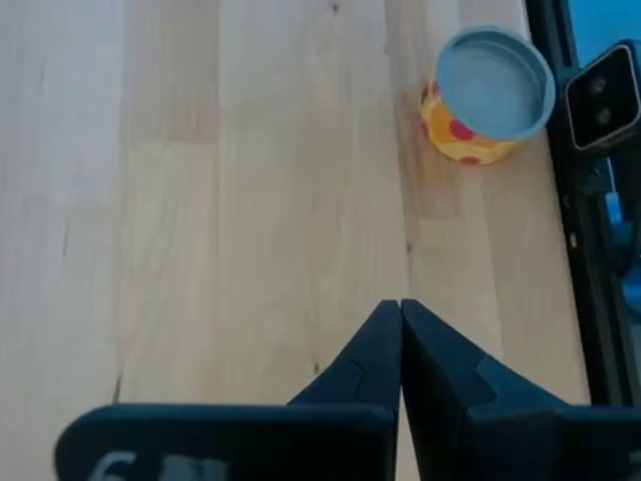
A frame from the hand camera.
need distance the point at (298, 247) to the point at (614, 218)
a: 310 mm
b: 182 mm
b: 182 mm
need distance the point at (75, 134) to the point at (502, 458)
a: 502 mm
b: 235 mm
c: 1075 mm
b: 235 mm
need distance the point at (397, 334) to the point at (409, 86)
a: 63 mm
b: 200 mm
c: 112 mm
b: 200 mm
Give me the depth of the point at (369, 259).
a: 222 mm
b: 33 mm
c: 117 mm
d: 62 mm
a: 222 mm
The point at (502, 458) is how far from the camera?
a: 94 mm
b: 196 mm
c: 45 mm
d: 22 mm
c: 45 mm
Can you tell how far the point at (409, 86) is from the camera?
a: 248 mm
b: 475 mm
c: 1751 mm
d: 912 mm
a: 248 mm
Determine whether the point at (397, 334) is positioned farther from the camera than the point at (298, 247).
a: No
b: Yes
a: No
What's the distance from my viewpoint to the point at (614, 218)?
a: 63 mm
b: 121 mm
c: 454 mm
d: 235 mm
d: 235 mm
